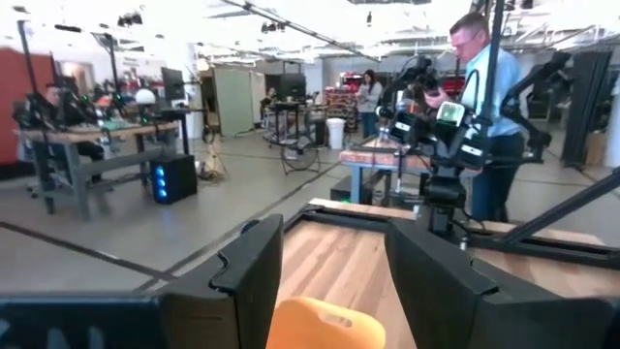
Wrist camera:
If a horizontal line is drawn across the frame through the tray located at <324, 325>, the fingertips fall above it.
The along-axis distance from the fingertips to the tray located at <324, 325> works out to 22.6 cm.
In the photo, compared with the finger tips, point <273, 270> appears lower.
